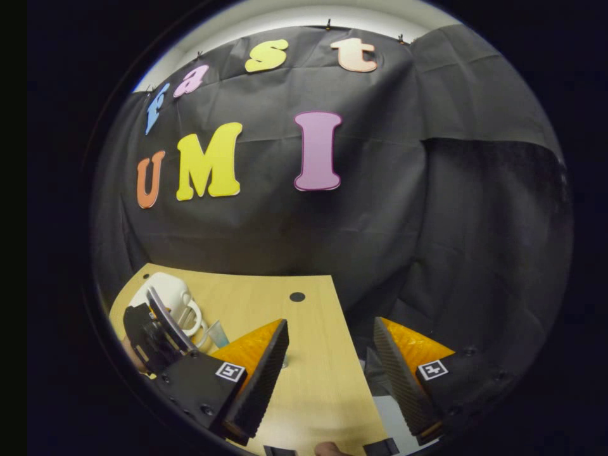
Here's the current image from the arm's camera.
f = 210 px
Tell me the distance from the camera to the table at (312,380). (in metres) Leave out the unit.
0.316
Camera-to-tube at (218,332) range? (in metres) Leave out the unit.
0.344
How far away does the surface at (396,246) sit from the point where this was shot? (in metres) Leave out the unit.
0.746
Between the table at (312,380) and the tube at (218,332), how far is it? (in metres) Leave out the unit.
0.235
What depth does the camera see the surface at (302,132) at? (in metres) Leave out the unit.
0.601
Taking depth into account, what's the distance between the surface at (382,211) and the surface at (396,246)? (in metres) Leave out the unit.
0.181
